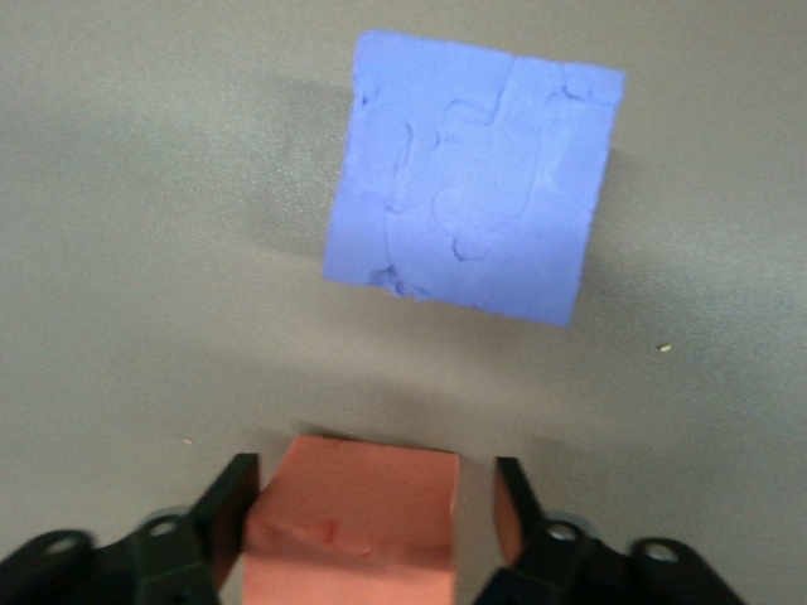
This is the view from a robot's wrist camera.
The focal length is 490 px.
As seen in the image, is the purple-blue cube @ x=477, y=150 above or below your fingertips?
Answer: above
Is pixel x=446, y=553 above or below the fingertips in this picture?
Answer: below
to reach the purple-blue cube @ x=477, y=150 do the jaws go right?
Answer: yes
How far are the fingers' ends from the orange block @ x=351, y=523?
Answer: 1.0 inches
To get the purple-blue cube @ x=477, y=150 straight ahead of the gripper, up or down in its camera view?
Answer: up
